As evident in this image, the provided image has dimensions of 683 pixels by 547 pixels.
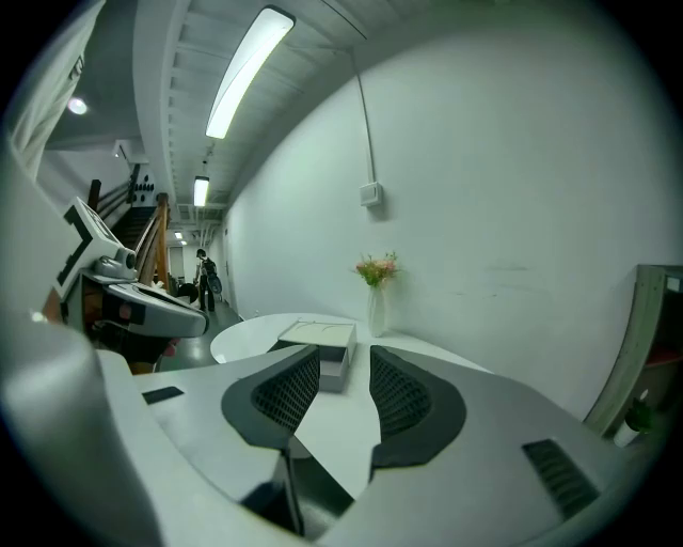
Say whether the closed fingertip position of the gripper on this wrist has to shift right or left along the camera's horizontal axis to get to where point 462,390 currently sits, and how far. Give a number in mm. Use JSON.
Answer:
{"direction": "right", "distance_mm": 57}

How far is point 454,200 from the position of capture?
0.454 metres

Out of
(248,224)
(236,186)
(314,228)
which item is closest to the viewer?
(314,228)

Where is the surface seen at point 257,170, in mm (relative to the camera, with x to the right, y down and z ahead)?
(-995, -1166, 1578)

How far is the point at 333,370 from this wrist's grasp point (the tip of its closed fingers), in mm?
398

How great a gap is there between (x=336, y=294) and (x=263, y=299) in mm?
1208

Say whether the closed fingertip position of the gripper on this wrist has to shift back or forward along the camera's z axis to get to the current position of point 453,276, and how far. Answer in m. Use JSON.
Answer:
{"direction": "forward", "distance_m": 0.381}

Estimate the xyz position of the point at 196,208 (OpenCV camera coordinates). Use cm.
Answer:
(-319.6, -135.4, 269.3)

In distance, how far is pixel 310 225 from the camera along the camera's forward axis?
0.979 meters

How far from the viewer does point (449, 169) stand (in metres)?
0.442

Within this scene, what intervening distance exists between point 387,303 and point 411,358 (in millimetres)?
610

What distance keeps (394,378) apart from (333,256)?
80.0cm

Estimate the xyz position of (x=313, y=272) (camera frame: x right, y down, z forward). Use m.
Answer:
(-0.189, 0.013, 1.002)

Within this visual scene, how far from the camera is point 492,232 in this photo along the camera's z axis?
387 millimetres

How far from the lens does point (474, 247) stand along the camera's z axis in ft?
1.416

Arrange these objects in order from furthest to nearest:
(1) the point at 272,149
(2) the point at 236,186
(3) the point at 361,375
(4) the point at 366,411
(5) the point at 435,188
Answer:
(2) the point at 236,186
(1) the point at 272,149
(5) the point at 435,188
(3) the point at 361,375
(4) the point at 366,411

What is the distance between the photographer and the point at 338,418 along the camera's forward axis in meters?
0.272

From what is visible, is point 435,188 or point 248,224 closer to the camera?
point 435,188

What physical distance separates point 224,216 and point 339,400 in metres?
4.253

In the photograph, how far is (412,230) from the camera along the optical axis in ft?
1.862

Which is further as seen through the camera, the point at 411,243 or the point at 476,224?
the point at 411,243

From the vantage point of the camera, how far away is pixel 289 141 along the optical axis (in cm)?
107.9

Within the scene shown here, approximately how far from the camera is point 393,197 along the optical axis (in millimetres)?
601

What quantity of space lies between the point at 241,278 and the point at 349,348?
2.443 metres

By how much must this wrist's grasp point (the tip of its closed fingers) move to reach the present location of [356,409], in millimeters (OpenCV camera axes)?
(37, 252, 186)

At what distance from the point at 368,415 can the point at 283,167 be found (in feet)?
5.120

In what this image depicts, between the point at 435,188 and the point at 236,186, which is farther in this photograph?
the point at 236,186
